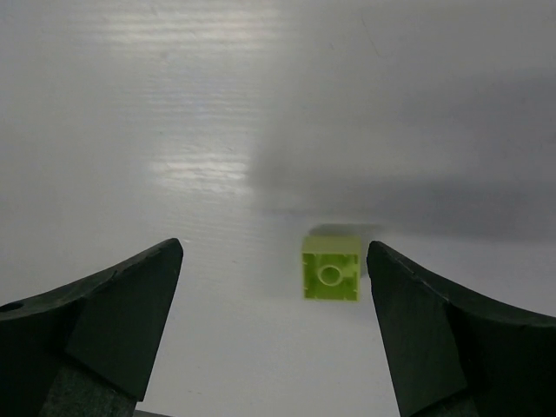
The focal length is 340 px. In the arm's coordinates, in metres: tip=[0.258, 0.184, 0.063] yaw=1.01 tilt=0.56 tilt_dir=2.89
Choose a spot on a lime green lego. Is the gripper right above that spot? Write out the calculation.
Lime green lego: pixel (331, 258)
Spot straight below the gripper: (292, 209)
Gap right in the picture ≈ 0.024 m
Gap up in the picture ≈ -0.019 m
Picture right, in the arm's axes = (cos(yaw), sin(yaw)) = (cos(1.01), sin(1.01)) = (0.532, 0.847)
Picture up, in the arm's axes = (-sin(yaw), cos(yaw)) = (-0.847, 0.532)
Move = gap right · picture right + gap up · picture up = 0.024 · (0.532, 0.847) + (-0.019) · (-0.847, 0.532) = (0.029, 0.010) m
Goal = tip + move = (0.258, 0.184) + (0.029, 0.010) = (0.287, 0.194) m
Distance to move = √(0.029² + 0.010²) = 0.031 m
Lined up (within 0.02 m)? 0.031 ≥ 0.02, so no
